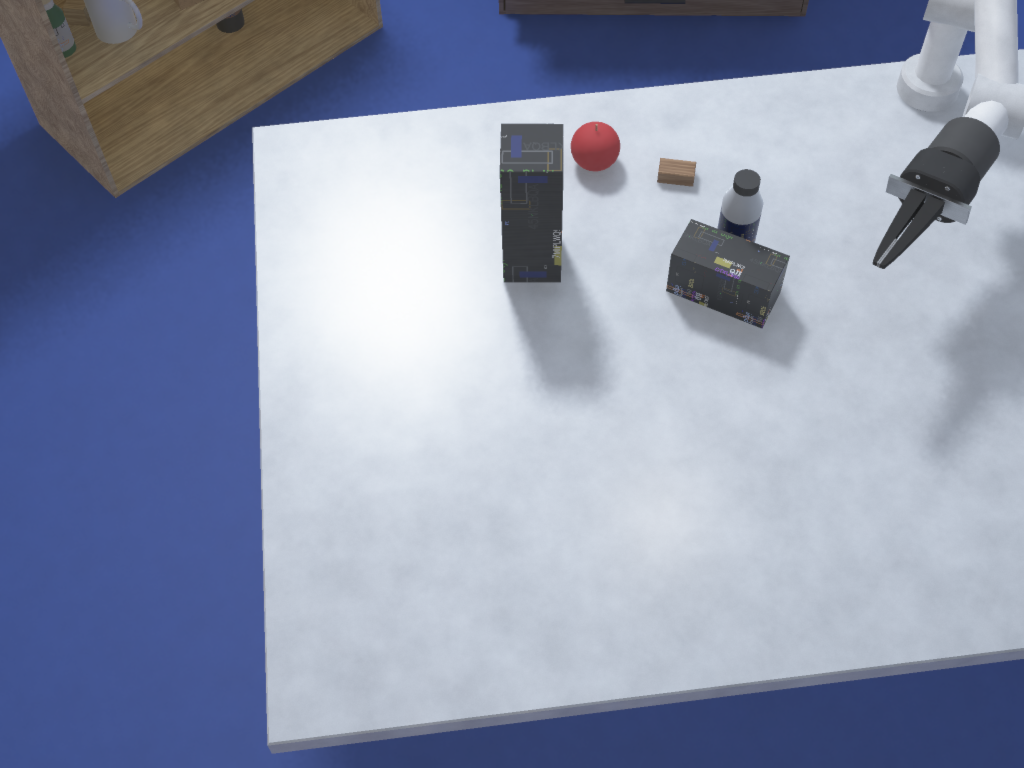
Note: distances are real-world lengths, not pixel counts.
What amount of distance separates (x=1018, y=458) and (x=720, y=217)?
43.0 cm

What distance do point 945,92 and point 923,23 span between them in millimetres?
1211

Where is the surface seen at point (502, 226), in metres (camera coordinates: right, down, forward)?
(-0.011, -0.179, 1.509)

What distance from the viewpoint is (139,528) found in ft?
7.221

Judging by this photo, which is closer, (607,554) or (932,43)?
(607,554)

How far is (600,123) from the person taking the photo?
1.662 meters

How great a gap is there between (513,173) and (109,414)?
1.168 meters

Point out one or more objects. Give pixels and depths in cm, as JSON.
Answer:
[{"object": "block", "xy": [676, 172], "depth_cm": 166.2}, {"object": "bottle", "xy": [742, 206], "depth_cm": 152.3}]

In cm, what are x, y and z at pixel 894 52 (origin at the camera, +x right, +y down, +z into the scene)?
(79.7, -69.1, 276.8)

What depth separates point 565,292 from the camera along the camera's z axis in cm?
158.9

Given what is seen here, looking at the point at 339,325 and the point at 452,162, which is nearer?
the point at 339,325

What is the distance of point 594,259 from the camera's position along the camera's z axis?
161.6cm

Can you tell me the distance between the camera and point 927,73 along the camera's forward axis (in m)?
1.705

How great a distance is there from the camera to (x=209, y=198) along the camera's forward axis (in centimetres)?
258.4

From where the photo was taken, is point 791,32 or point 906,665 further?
point 791,32

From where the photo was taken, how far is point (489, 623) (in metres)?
1.364

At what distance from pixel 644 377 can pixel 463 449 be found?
0.226 meters

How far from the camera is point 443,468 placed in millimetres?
1463
